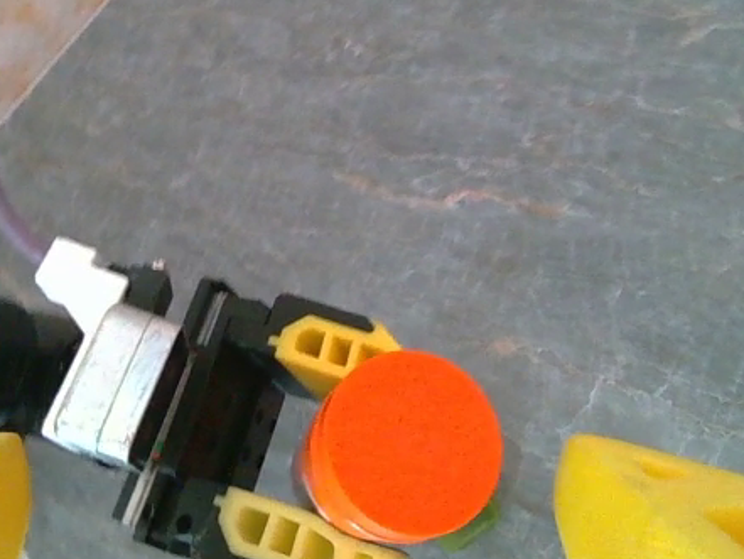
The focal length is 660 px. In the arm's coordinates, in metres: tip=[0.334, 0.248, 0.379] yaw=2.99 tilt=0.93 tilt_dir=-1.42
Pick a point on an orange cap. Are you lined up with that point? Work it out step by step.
Orange cap: at (404, 446)
Where the gripper would land if it went straight down: (430, 487)
Offset right in the image ≈ -0.006 m
Offset up in the image ≈ 0.010 m
Image right, in the arm's axes = (cos(yaw), sin(yaw)) = (cos(2.99), sin(2.99)) = (-0.989, 0.151)
Image up, in the arm's axes = (-sin(yaw), cos(yaw)) = (-0.151, -0.989)
Move = offset right · image right + offset up · image up = -0.006 · (-0.989, 0.151) + 0.010 · (-0.151, -0.989) = (0.004, -0.011) m
New position = tip + move = (0.334, 0.248) + (0.004, -0.011) = (0.338, 0.237) m
Distance to move = √(0.004² + (-0.011)²) = 0.012 m
Lined up (within 0.02 m)? 0.012 < 0.02, so yes
